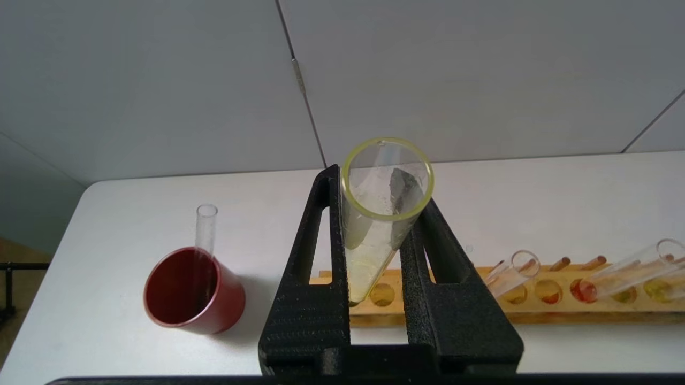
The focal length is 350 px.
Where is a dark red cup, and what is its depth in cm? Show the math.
Pixel: (172, 285)
Edge pixels: (150, 273), (239, 317)
Span in pixels = √((239 − 150)² + (317 − 273)²) = 99 px
True span ≈ 11.1 cm
Distance = focal length × true span / span in pixels = 350 × 11.1 / 99 = 39.2 cm
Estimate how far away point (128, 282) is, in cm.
45.9
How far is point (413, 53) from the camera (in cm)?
33.1
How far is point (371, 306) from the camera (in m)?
0.322
